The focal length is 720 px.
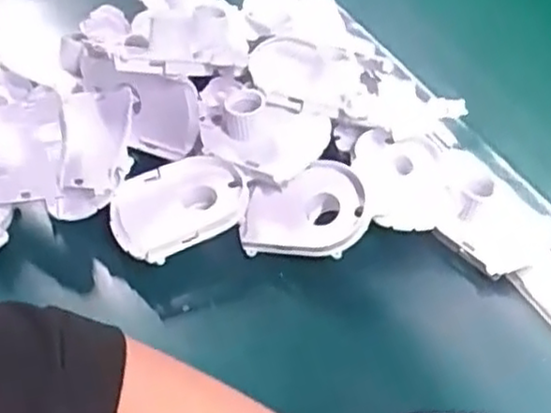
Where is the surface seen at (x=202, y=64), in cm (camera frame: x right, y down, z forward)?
(-4.7, -9.3, 47.7)

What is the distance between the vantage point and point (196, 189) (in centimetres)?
47.8

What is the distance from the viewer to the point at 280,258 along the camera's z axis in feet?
1.514

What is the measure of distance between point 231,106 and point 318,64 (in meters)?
0.079

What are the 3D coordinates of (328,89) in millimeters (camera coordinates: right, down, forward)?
(37, -82, 505)

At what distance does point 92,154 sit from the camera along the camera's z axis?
46.1cm

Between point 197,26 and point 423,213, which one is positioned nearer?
point 423,213

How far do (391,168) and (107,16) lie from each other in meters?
0.252

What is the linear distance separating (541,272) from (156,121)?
0.277 meters

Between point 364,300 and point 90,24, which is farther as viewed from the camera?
point 90,24

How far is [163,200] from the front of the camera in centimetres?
47.6

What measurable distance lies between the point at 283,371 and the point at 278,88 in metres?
0.193

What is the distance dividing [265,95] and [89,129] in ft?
0.382

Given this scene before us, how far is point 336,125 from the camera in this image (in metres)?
0.504

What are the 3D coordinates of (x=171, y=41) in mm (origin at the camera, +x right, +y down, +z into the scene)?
(-73, -117, 520)

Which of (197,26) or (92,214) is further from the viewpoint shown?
(197,26)

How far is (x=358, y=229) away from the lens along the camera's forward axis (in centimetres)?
44.3

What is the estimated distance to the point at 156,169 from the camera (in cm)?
47.8

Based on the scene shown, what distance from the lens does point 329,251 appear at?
1.463ft

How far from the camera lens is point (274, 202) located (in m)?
0.476

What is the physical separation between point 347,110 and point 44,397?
12.63 inches
